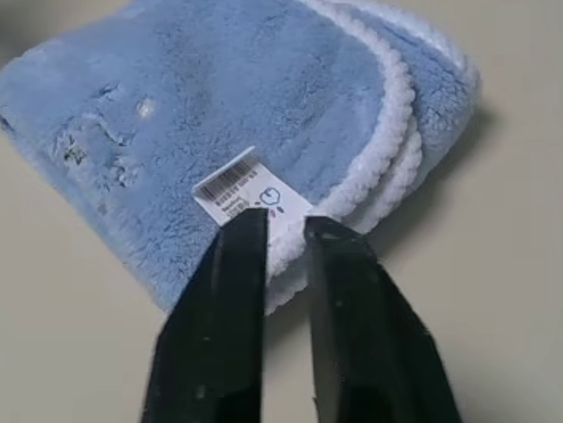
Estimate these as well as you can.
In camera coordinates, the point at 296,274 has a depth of 18.5 centimeters.
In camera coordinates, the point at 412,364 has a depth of 8.5 centimeters.
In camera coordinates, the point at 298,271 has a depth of 18.5 centimeters.
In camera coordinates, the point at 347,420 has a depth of 8.2 centimeters.
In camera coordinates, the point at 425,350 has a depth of 8.8 centimeters.
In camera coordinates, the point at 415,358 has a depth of 8.6 centimeters.
